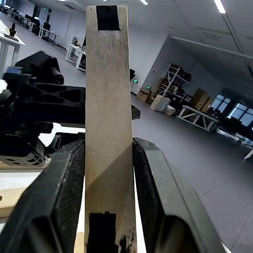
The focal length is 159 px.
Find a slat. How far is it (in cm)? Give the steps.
Position in the image: (108, 79)
Opposite edges: (86, 129), (132, 129)
Apparent span = 132 - 86 = 46 px
Physical span ≈ 2.9 cm
Depth = focal length * physical span / apparent span = 159 * 2.9 / 46 = 10.0 cm
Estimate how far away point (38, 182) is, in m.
0.060
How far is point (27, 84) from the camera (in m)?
0.130
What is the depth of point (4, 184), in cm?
27.4
